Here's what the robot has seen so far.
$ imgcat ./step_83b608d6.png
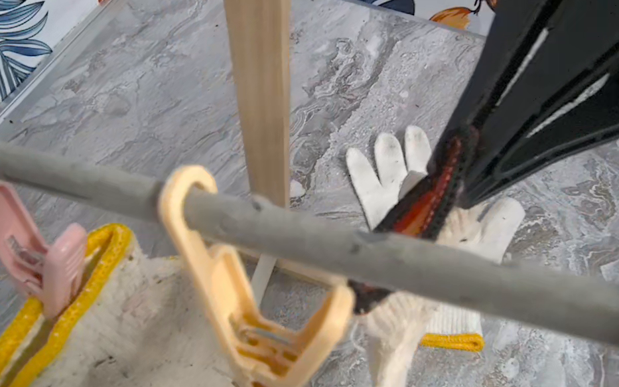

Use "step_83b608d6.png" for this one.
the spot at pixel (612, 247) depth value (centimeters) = 43.3
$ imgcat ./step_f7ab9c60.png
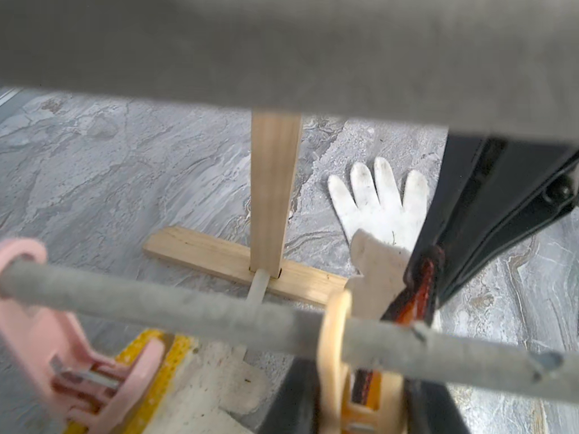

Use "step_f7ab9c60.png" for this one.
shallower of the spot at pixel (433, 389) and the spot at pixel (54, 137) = spot at pixel (433, 389)
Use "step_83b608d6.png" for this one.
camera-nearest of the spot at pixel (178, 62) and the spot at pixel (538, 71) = spot at pixel (538, 71)
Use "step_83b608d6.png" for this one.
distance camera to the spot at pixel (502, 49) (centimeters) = 14.0
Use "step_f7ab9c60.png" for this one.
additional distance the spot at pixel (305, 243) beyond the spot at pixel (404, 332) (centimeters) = 33.4
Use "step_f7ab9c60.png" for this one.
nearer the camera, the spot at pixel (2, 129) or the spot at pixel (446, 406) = spot at pixel (446, 406)
